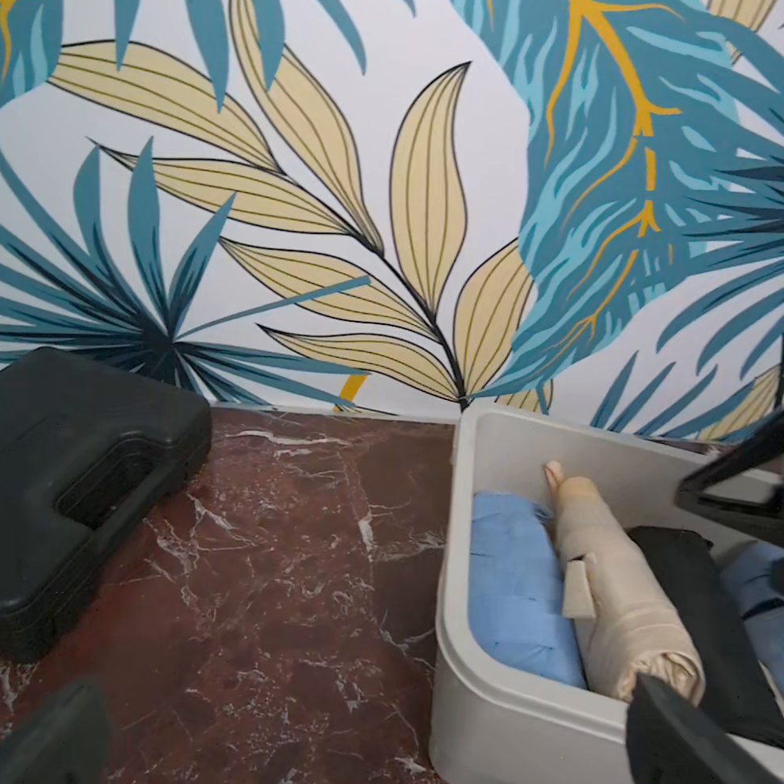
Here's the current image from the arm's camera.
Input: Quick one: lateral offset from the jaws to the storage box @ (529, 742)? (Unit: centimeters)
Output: right by 8.4
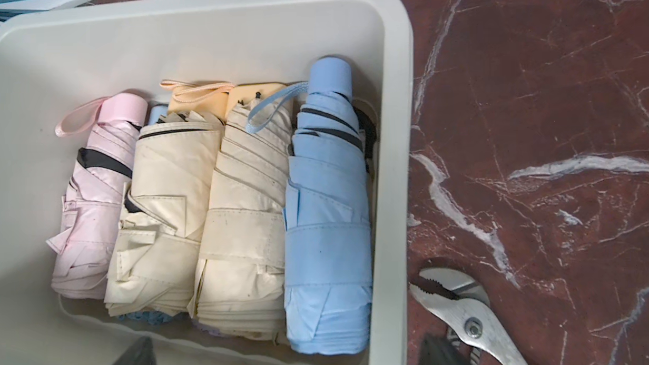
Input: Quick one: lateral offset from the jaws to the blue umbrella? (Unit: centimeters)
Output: right by 1.9
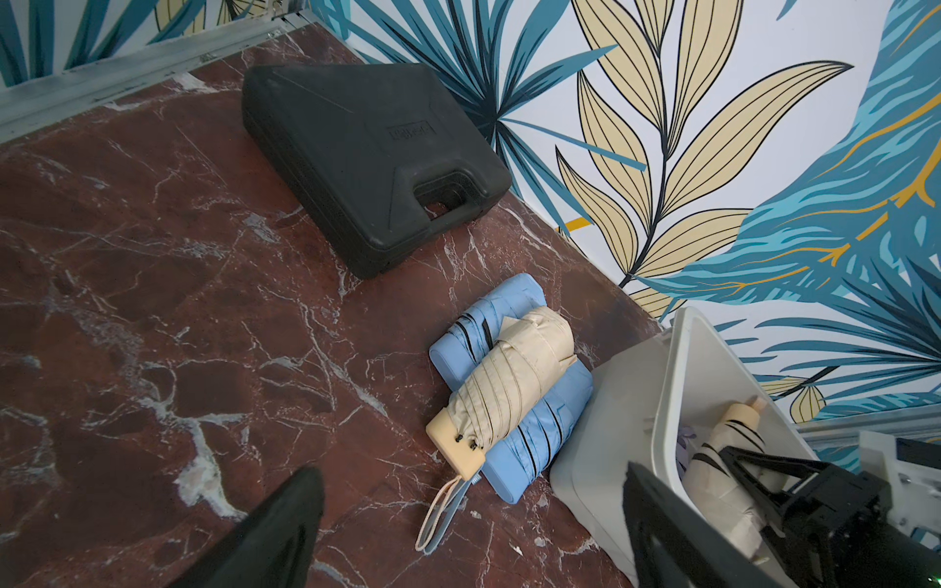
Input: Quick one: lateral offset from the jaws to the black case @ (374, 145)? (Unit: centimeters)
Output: left by 9.0
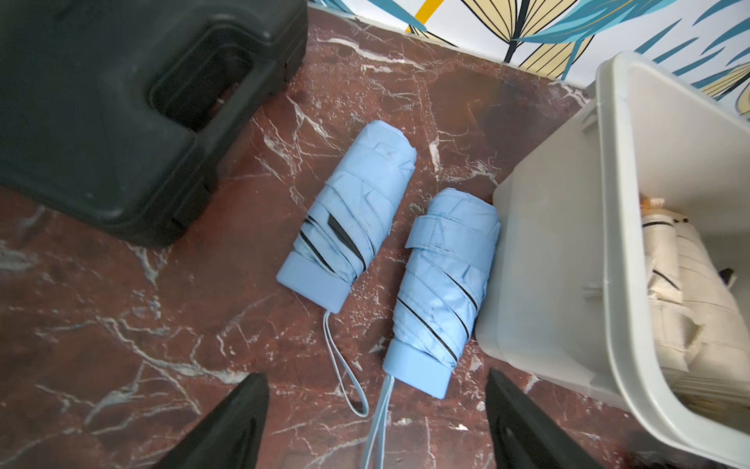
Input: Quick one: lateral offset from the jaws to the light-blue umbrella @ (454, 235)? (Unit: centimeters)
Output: right by 6.8
